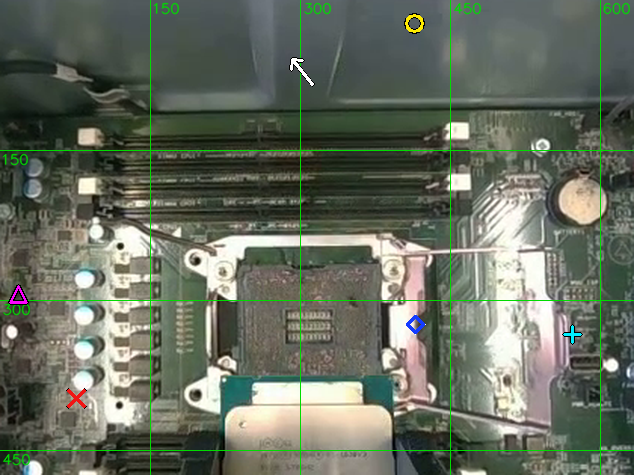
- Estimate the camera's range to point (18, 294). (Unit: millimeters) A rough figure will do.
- It's about 244 millimetres away.
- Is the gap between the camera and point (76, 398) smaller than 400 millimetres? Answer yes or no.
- Yes.
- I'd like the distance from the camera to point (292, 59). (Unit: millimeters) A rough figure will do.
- It's roughly 202 millimetres from the lens.
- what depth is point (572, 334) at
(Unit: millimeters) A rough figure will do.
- I'd say 257 millimetres.
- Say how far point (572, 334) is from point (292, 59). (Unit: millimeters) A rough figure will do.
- About 162 millimetres apart.
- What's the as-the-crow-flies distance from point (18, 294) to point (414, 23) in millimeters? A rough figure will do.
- Roughly 190 millimetres in a straight line.
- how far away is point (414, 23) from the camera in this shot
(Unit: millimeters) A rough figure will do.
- 175 millimetres from the camera.
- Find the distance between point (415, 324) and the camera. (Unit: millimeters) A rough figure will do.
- Approximately 246 millimetres.
